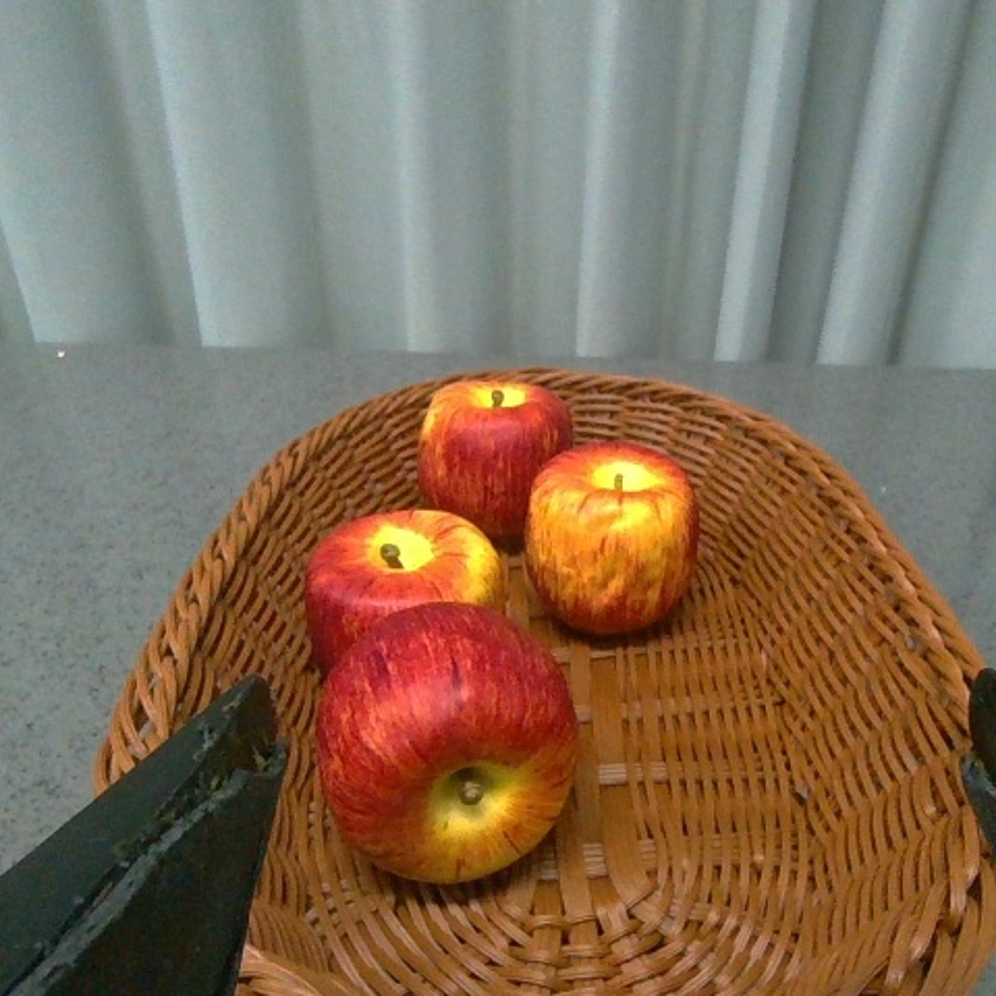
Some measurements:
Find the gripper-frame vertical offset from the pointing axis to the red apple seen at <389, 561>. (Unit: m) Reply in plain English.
The up/down offset of the red apple seen at <389, 561> from the tool axis, in the gripper's frame, is 0.08 meters down.
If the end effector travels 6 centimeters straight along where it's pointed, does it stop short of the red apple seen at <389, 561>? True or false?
True
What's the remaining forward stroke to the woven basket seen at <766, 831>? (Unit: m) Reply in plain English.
The approach-axis offset between the TCP and the woven basket seen at <766, 831> is 0.09 meters.
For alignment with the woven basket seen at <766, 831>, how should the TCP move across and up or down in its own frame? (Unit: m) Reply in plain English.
The sideways and vertical offset from the gripper's axis to the woven basket seen at <766, 831> is 0.06 meters to the right and 0.14 meters down.
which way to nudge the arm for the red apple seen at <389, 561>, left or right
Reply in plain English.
The red apple seen at <389, 561> is positioned to the gripper's left.
